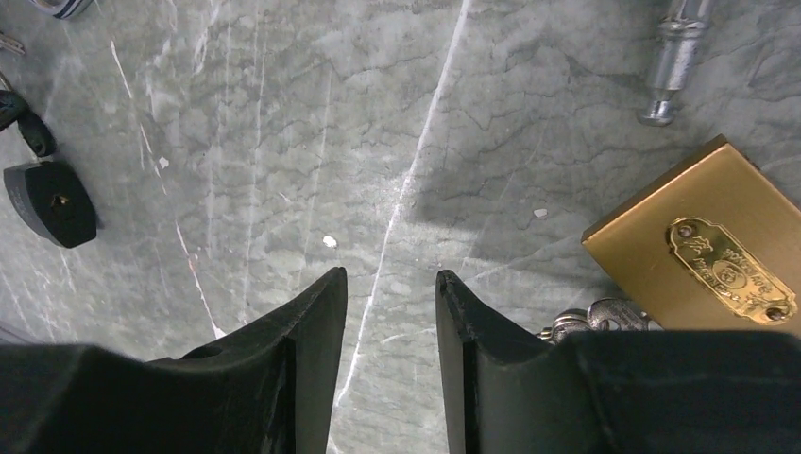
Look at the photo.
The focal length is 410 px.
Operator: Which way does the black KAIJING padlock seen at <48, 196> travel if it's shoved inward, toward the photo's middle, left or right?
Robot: right
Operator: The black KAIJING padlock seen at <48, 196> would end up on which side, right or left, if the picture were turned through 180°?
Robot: right
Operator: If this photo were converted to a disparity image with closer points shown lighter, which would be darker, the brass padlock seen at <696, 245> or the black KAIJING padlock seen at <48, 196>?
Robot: the black KAIJING padlock
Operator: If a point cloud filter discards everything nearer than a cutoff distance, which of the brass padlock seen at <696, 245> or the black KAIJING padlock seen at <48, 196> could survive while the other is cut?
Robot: the black KAIJING padlock
